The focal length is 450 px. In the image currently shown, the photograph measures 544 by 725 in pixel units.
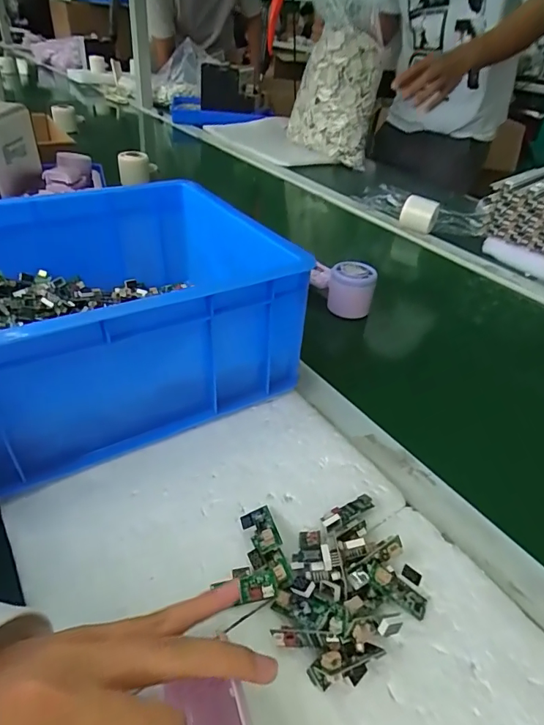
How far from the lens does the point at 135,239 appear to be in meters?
0.489

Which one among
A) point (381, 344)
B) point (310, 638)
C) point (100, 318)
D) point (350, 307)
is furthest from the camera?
point (381, 344)

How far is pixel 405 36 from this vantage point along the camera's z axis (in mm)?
1116

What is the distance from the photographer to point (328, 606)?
25.3cm

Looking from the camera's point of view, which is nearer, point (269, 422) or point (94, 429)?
point (94, 429)

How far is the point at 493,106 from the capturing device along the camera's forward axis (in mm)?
1114

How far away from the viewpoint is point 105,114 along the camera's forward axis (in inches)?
67.38

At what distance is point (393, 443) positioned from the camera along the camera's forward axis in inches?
15.73

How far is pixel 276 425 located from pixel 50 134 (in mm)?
842

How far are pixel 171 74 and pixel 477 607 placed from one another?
5.289 ft

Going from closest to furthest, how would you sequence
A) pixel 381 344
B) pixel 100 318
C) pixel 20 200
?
pixel 100 318 → pixel 20 200 → pixel 381 344

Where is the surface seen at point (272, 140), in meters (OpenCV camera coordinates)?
(0.000, -0.634, 1.281)

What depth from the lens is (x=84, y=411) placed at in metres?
0.318

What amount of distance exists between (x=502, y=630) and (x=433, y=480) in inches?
4.61

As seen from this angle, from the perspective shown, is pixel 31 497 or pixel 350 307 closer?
pixel 31 497

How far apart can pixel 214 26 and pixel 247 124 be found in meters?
0.968

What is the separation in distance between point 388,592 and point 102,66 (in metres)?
2.139

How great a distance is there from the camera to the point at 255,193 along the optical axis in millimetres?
1429

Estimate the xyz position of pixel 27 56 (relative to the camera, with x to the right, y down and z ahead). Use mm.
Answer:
(-1136, -1420, 2079)

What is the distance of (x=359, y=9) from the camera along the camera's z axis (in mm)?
937

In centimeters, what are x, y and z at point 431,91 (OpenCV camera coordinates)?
(29.2, -49.5, 82.1)

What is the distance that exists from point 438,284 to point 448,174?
11.15 inches

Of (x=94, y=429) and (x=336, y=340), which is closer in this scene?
(x=94, y=429)
